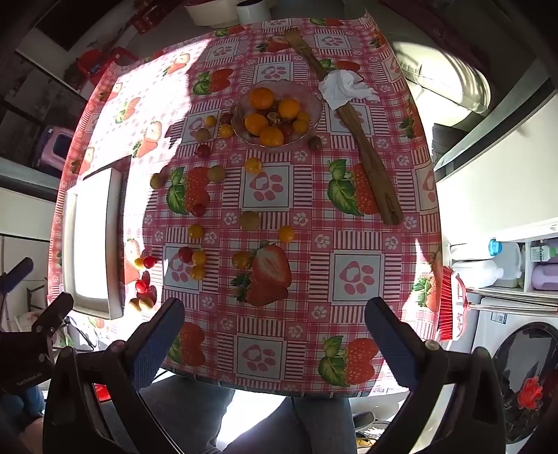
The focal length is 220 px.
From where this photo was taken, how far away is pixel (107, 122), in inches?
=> Around 15.4 inches
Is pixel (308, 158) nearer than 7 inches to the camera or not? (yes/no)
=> No
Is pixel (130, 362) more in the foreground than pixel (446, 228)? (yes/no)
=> Yes
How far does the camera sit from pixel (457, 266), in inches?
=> Around 28.9 inches
